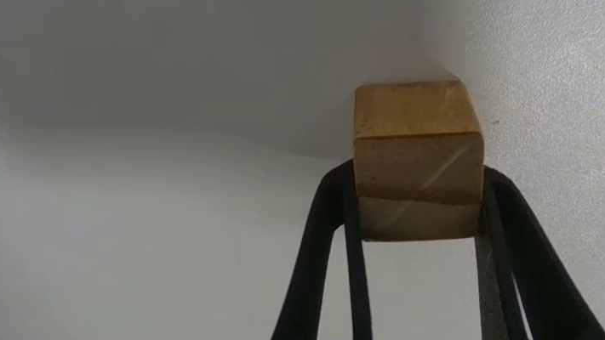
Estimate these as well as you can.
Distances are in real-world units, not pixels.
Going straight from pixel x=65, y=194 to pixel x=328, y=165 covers 3 in.
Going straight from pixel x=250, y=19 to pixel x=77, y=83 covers 2 in.
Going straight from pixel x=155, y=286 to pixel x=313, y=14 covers 4 in.
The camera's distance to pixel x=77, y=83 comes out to 5 in.
